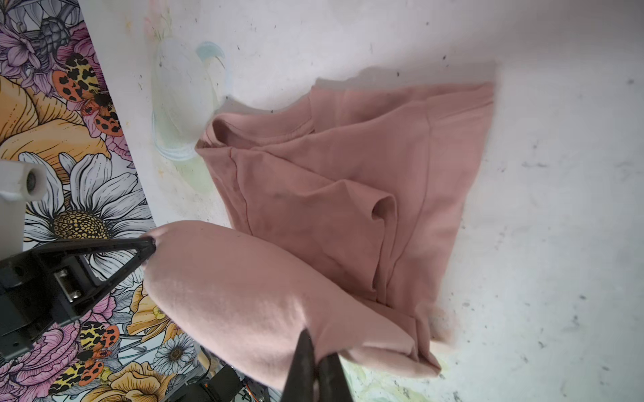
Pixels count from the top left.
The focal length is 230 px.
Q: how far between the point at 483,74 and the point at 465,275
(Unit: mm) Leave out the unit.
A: 118
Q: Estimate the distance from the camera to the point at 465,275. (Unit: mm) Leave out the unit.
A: 160
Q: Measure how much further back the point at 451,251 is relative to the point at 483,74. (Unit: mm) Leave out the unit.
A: 30
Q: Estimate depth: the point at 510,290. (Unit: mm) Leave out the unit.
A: 147
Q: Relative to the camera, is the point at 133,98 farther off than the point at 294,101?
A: Yes
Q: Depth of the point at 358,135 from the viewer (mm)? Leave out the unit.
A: 165
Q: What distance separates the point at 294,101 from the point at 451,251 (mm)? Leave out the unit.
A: 169
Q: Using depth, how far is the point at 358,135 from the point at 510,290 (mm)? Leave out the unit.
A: 138
